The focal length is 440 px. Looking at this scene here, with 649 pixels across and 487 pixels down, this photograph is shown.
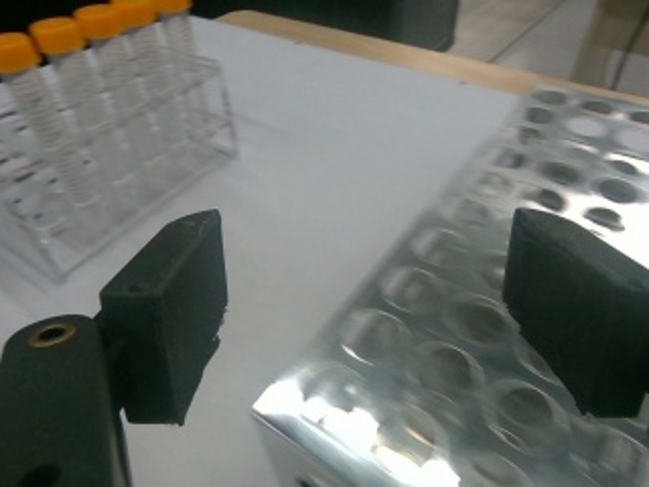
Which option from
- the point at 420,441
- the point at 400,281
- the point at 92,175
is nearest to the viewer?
the point at 420,441

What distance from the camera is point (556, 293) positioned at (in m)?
0.083

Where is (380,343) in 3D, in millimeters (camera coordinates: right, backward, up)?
(17, -137, -31)

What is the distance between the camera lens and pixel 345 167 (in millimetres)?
328

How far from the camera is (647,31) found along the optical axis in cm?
117.3

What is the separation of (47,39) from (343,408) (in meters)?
0.220

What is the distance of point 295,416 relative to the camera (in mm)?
123

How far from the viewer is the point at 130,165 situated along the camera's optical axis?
0.275 metres

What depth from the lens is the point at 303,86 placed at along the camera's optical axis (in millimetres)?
424

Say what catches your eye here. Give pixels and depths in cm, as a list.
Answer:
- metal rack [483, 352]: 13.3 cm

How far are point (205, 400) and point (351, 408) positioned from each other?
10.6cm

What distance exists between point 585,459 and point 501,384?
26mm

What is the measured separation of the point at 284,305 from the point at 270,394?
114 mm

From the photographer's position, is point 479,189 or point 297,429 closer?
point 297,429

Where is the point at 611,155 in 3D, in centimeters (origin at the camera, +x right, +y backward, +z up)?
(13.3, -20.0, 4.1)

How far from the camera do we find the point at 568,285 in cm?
7.9

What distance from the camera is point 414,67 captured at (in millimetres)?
484

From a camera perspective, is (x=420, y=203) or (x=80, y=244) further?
(x=420, y=203)
